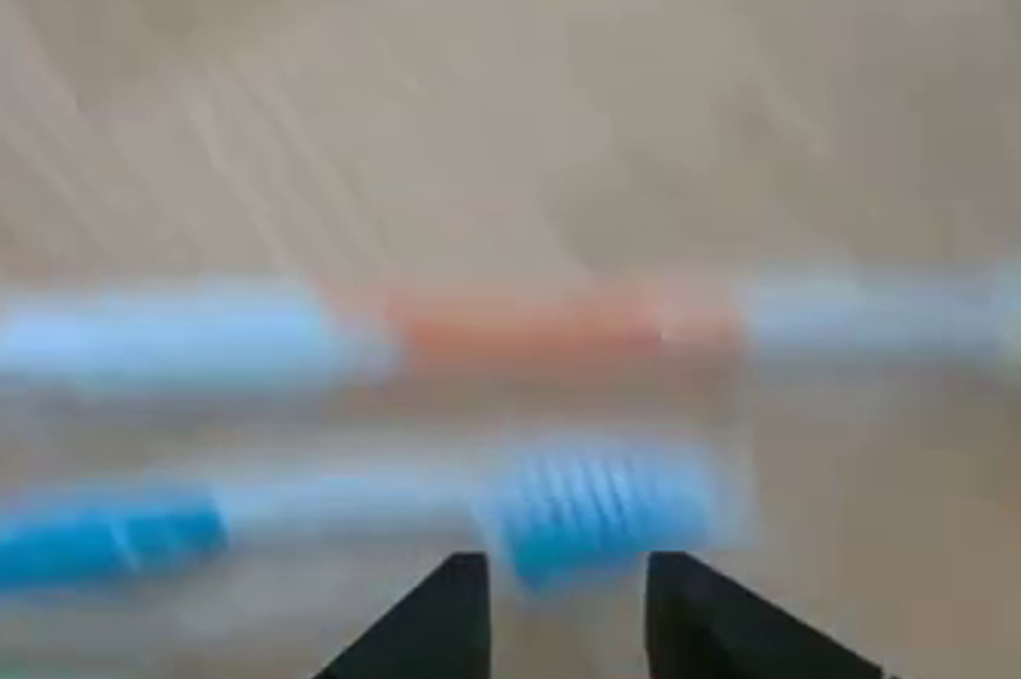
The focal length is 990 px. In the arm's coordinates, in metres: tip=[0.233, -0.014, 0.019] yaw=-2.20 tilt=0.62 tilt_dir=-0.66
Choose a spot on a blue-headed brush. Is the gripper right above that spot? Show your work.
Blue-headed brush: at (589, 510)
Going straight down, the gripper lands at: (539, 611)
Offset right in the image ≈ 0.007 m
Offset up in the image ≈ 0.014 m
Image right, in the arm's axes = (cos(yaw), sin(yaw)) = (cos(-2.20), sin(-2.20)) = (-0.589, -0.808)
Image up, in the arm's axes = (-sin(yaw), cos(yaw)) = (0.808, -0.589)
Move = offset right × image right + offset up × image up = 0.007 × (-0.589, -0.808) + 0.014 × (0.808, -0.589) = (0.007, -0.014) m
New position = tip + move = (0.233, -0.014) + (0.007, -0.014) = (0.240, -0.028) m
Distance to move = √(0.007² + (-0.014)²) = 0.016 m
Lined up (within 0.02 m)? 0.016 < 0.02, so yes
